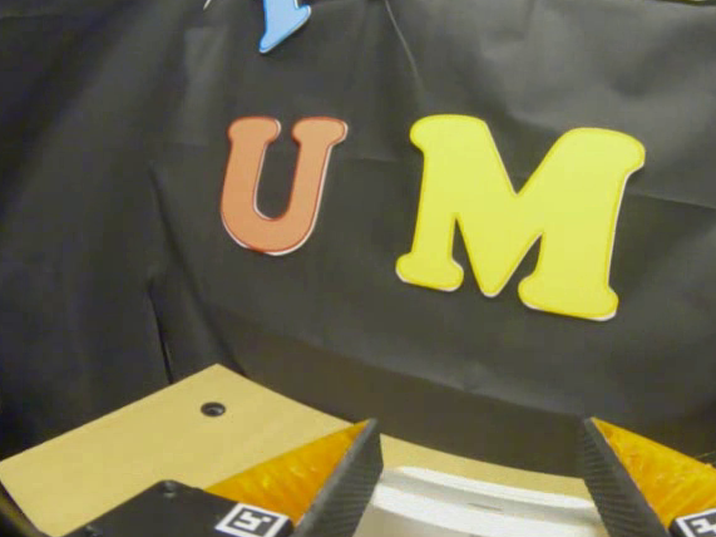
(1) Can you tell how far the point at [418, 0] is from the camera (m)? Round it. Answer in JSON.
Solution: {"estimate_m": 0.57}
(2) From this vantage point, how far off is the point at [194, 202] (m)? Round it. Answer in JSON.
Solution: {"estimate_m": 0.92}
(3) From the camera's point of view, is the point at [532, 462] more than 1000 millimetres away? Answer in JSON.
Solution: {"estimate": false}
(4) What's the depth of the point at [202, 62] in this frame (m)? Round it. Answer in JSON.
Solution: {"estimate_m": 0.86}
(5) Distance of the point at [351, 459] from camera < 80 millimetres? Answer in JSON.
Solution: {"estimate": false}
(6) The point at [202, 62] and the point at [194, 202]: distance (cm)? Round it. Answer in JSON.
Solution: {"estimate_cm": 41}
